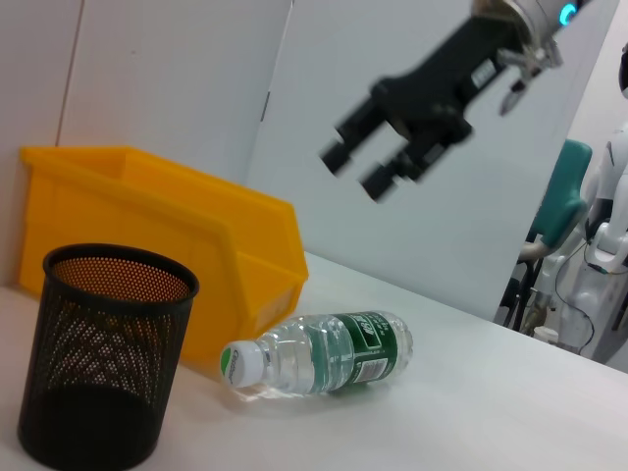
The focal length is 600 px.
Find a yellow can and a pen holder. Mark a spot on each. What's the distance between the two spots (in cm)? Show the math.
Yellow can: at (167, 226), depth: about 44.1 cm
Pen holder: at (104, 363), depth: about 31.1 cm
Gap in the image plane: about 7.4 cm
Depth gap = 44.1 - 31.1 = 13.0 cm
Straight-line distance = sqrt(gap in the image plane^2 + depth gap^2) = sqrt(7.4^2 + 13.0^2) = 15.0 cm
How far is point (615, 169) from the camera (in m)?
1.858
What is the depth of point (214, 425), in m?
0.401
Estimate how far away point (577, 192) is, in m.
1.623
